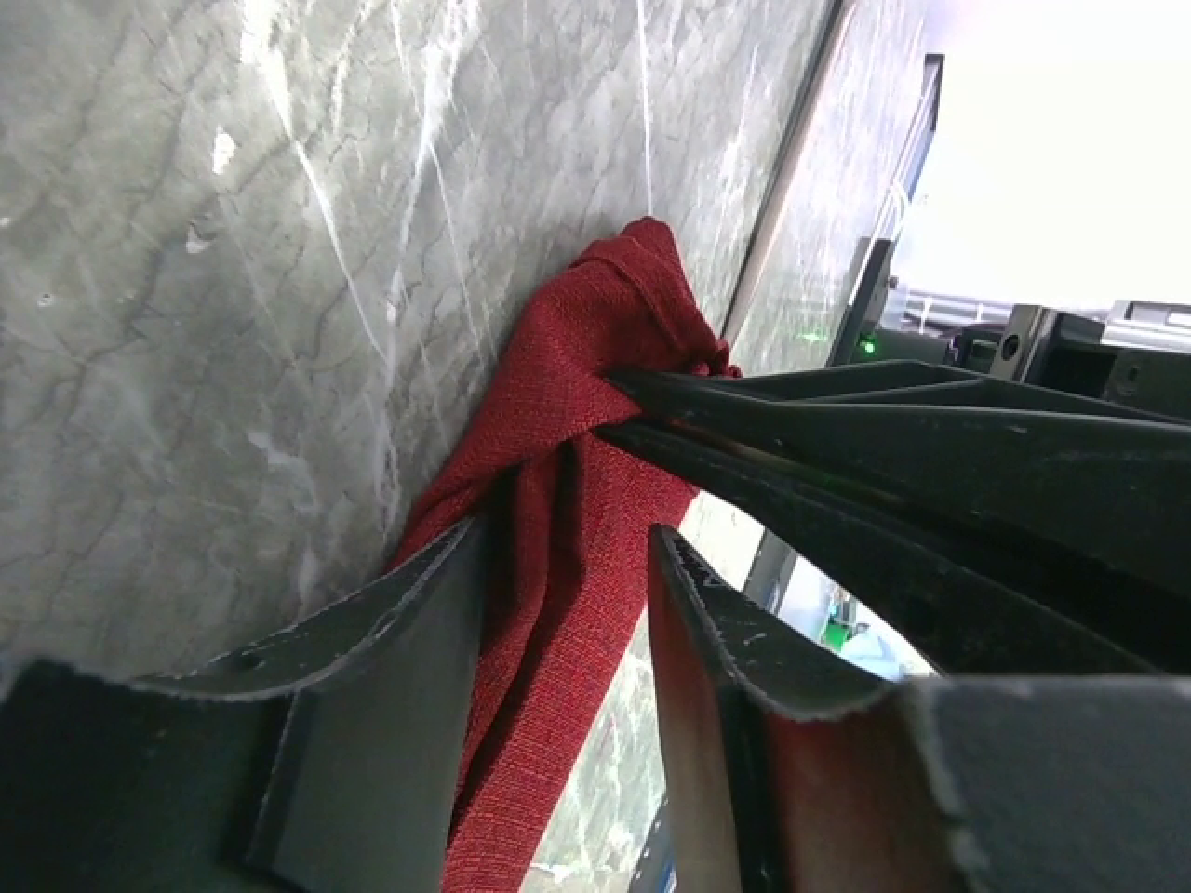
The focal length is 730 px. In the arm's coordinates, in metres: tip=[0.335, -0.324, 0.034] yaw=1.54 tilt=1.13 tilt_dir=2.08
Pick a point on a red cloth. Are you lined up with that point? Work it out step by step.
Red cloth: at (577, 506)
Going straight down, the gripper lands at: (564, 537)
Error right in the image ≈ 0.013 m
Error up in the image ≈ 0.000 m
Image right, in the arm's axes = (cos(yaw), sin(yaw)) = (cos(1.54), sin(1.54)) = (0.031, 1.000)
Image up, in the arm's axes = (-sin(yaw), cos(yaw)) = (-1.000, 0.031)
Move = error right × image right + error up × image up = 0.013 × (0.031, 1.000) + 0.000 × (-1.000, 0.031) = (0.000, 0.013) m
Goal = tip + move = (0.335, -0.324) + (0.000, 0.013) = (0.335, -0.311) m
Distance to move = √(0.000² + 0.013²) = 0.013 m
Lined up (within 0.02 m)? 0.013 < 0.02, so yes
